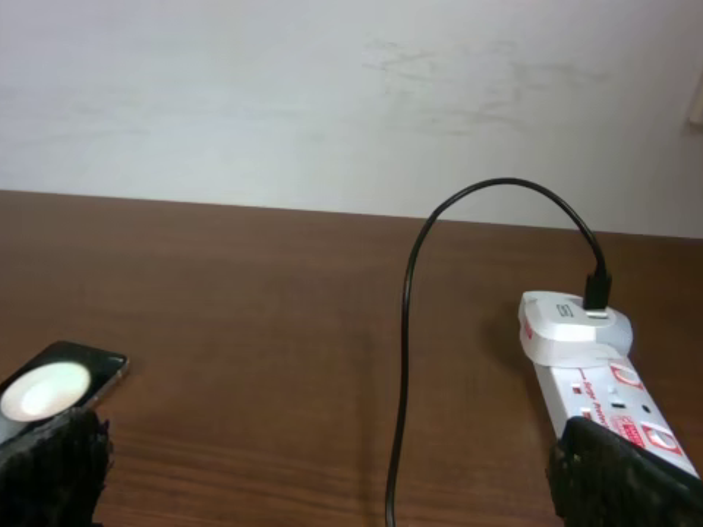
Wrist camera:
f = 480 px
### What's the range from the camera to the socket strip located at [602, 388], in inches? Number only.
12.8

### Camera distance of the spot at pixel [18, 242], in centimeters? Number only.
52.4

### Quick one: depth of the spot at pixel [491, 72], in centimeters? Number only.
54.0

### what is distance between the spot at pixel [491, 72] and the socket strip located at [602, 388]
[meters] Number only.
0.370

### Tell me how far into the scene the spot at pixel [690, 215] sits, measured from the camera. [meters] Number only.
0.601

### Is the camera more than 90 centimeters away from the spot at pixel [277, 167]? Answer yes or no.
No

